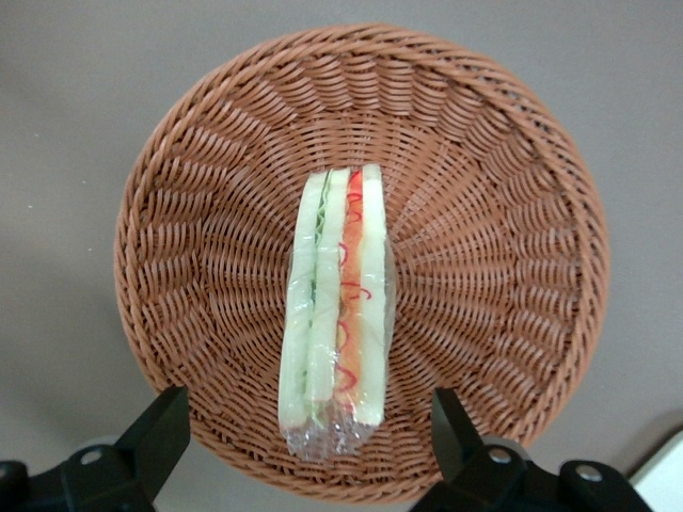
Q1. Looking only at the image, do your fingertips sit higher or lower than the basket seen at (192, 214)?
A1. Lower.

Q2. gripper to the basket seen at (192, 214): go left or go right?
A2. Left.

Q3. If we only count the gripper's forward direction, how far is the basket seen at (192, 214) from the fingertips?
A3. 5in.

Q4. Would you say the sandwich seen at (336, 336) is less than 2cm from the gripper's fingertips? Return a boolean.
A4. False

